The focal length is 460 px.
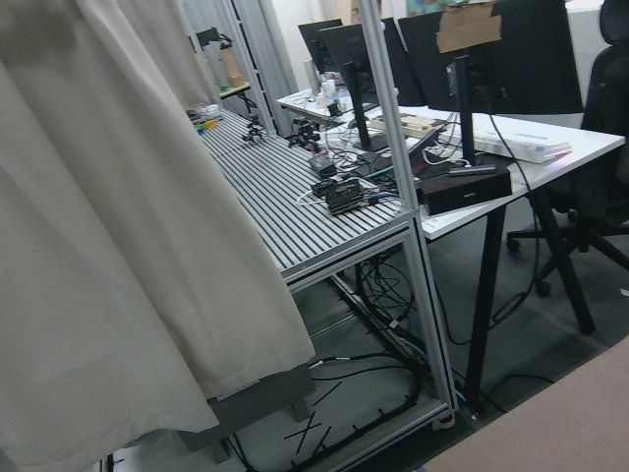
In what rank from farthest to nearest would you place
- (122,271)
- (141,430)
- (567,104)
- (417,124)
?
(417,124)
(567,104)
(141,430)
(122,271)

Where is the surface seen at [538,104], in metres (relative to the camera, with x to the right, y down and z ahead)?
(0.600, -0.357, 1.222)

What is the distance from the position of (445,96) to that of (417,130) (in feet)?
0.844

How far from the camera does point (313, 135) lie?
6.476 ft

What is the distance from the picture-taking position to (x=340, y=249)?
109.1 centimetres

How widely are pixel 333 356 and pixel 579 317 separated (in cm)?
91.5

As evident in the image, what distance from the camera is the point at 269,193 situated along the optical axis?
150.1cm

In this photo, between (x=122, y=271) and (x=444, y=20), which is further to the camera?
(x=444, y=20)

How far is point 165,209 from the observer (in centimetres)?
90.6

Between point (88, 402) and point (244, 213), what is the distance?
1.770ft

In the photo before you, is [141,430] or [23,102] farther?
[141,430]

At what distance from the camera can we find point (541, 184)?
1.218 meters

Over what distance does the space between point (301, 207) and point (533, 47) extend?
2.379 feet

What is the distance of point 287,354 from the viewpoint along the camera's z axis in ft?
3.571

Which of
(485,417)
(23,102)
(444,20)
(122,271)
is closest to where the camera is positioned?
(23,102)

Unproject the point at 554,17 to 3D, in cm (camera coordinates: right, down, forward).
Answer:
(55.4, -50.9, 104.7)

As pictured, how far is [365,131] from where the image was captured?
178.7cm

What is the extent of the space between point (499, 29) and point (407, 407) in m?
1.156

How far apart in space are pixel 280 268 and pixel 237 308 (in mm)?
133

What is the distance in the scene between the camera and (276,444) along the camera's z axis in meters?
1.540

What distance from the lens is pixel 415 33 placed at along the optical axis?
1.412 m

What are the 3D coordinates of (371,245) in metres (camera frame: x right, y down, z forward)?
(0.138, 0.018, 1.117)

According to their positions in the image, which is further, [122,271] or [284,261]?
[284,261]
